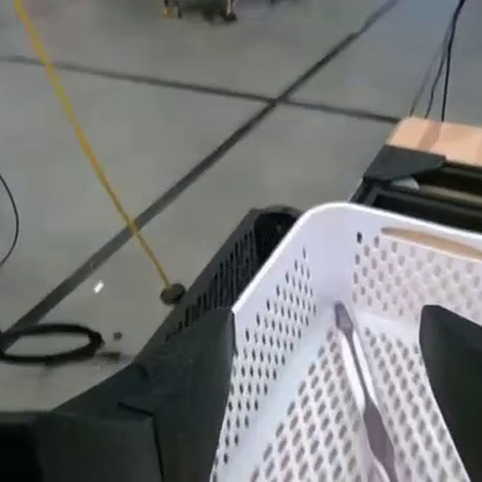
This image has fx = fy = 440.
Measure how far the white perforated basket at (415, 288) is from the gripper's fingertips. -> Distance is 176 millimeters.
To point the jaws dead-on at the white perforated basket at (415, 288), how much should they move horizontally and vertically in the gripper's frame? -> Move the gripper 71 millimeters right and 62 millimeters down.
